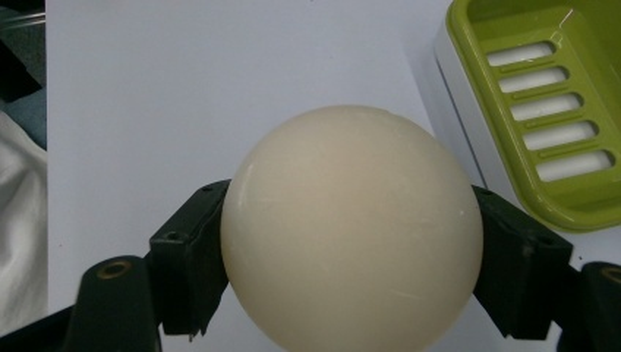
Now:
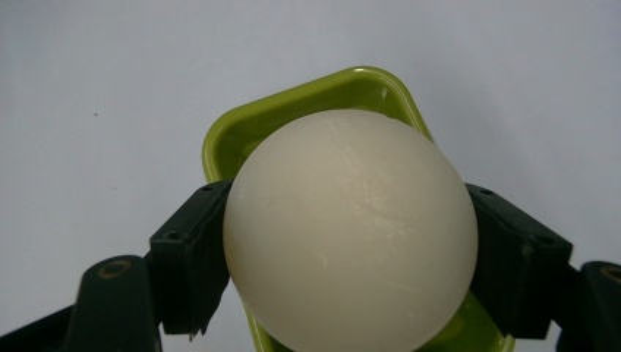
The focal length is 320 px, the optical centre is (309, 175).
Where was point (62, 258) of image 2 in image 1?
[284, 106]
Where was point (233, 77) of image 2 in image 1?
out of view
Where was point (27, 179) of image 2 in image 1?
[249, 42]
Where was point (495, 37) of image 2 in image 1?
out of view
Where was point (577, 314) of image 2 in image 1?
on the gripper
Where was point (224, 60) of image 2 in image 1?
out of view
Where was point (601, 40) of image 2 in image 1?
out of view
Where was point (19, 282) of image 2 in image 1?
[247, 119]
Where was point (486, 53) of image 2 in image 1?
out of view
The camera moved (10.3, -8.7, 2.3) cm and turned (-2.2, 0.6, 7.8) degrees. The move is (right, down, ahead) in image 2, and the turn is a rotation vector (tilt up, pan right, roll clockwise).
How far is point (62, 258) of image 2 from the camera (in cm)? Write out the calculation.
Match in image 1: (284, 106)
Lens distortion: small
With the camera's turn undone = (284, 106) rotated by (2.2, -0.6, -7.8) degrees = (270, 97)
Parallax in x = 270 - 62 = 208 px
Pixels from centre = 270 - 309 = -39 px
Depth = (focal length × move right - pixels from centre × move ahead) / parallax = (320 × 10.3 - (-39) × 2.3) / 208 = (3296 - (-89.7)) / 208 = 3385.7 / 208 = 16.3 cm
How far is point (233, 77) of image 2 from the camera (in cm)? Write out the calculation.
Match in image 1: out of view, so can't triangulate
Depth ≈ 18.2 cm
